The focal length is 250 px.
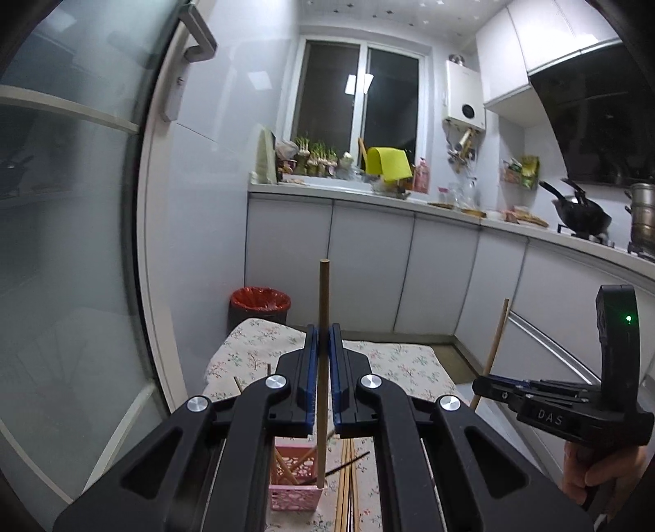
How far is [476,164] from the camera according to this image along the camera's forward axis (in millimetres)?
1524

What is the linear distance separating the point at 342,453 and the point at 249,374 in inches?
11.11

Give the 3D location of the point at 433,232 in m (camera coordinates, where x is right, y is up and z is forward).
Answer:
(0.545, 0.188, 1.155)

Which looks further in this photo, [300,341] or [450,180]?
[450,180]

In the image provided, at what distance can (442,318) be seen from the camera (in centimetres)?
128.1

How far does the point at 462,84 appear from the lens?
124.8cm

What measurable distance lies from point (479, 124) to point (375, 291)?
1.447 meters

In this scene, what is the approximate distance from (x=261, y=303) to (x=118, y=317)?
0.877m

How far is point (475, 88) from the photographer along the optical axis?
48.94 inches

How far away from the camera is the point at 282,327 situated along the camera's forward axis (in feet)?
2.375

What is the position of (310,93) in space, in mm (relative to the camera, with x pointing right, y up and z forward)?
(-94, 1347, 1577)

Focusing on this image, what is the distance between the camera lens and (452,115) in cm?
133.0

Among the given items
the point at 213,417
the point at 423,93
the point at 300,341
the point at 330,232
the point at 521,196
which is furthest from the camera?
the point at 423,93

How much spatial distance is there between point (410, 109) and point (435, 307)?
4.916 feet

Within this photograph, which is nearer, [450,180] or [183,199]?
[183,199]

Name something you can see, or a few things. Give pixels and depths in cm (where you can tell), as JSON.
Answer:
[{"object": "wooden chopstick", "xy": [323, 348], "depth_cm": 10.9}, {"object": "pink basket", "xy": [293, 491]}, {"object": "floral cloth", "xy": [401, 364], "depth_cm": 64.7}]

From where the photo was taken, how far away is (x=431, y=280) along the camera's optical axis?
1220 mm

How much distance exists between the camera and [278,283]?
3.990 ft
